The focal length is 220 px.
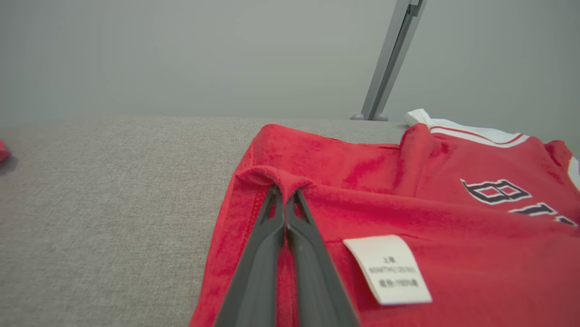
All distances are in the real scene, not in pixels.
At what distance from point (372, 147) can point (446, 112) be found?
1.847ft

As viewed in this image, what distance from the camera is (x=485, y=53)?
52.0cm

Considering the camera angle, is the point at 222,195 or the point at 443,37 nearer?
the point at 222,195

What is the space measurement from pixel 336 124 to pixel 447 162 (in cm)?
13.5

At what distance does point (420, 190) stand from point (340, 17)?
1.380ft

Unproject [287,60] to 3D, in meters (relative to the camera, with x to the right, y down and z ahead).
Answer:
(-0.006, -0.250, 0.485)

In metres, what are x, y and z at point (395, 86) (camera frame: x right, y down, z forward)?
(0.272, -0.225, 0.564)

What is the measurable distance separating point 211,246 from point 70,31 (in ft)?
1.836

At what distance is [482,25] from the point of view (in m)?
0.477

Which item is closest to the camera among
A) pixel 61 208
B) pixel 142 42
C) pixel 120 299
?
pixel 120 299

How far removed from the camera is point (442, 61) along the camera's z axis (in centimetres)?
52.8

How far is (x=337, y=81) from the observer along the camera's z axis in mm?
530

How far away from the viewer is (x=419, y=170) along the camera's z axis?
19.3cm

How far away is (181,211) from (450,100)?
0.722 meters

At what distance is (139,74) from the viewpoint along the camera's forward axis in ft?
1.527

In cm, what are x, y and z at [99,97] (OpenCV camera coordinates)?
(-43.6, -17.4, 48.7)

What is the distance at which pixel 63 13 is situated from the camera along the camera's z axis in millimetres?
378

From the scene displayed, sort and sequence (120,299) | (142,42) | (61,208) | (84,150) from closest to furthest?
(120,299) < (61,208) < (84,150) < (142,42)

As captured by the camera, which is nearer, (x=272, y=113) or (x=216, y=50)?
(x=216, y=50)

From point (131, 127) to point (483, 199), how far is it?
35.9 cm

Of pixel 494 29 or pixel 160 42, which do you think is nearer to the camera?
pixel 160 42

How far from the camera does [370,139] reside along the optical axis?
0.868 feet

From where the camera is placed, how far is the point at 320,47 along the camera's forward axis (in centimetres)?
47.4
